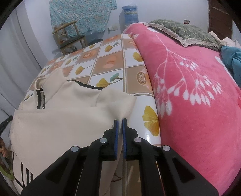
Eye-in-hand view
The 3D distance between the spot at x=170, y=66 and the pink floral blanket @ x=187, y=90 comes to 7 cm.
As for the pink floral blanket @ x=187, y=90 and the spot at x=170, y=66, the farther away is the spot at x=170, y=66.
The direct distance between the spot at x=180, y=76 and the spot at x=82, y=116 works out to 19 cm.
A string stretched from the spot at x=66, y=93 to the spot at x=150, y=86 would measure 20 cm.
